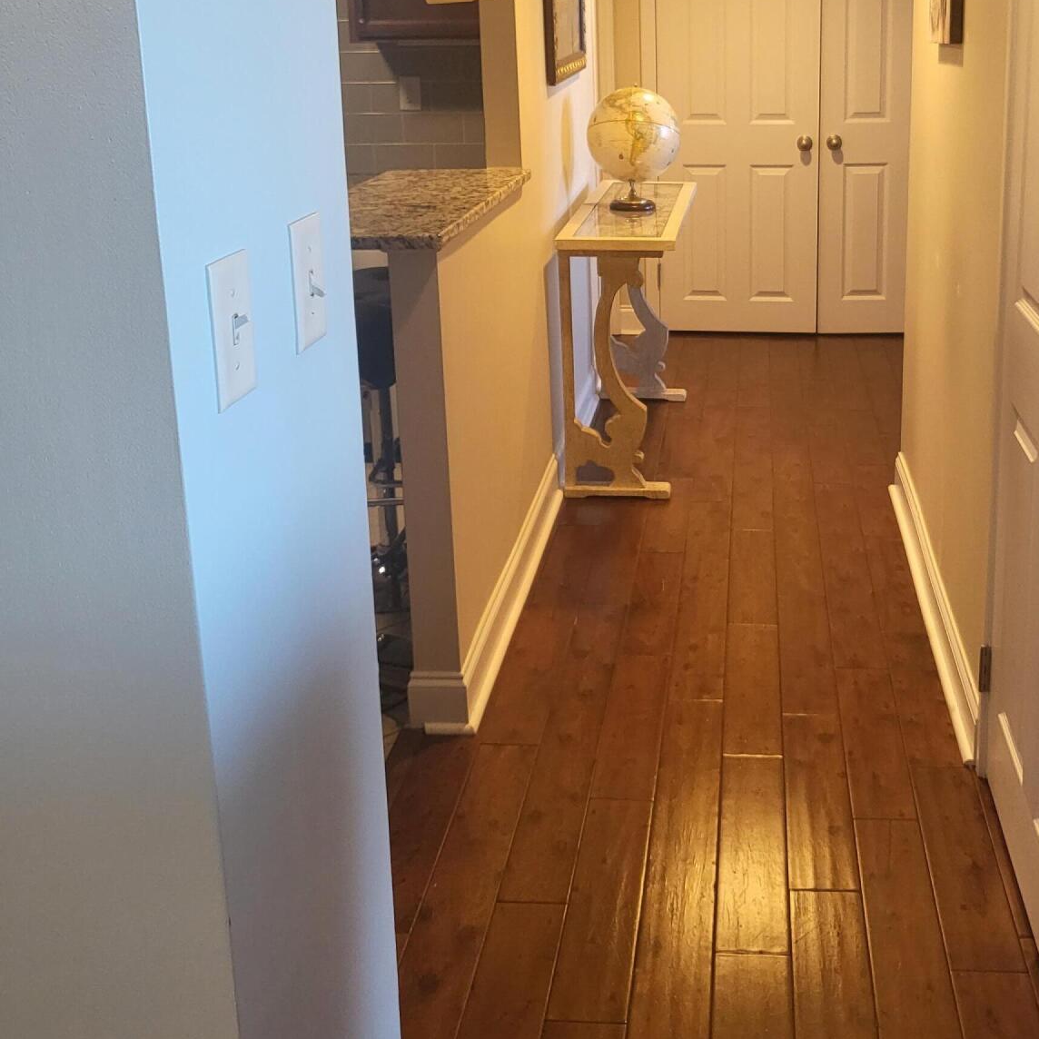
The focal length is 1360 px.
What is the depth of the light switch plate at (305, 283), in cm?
122.8
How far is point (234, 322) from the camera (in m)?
1.069
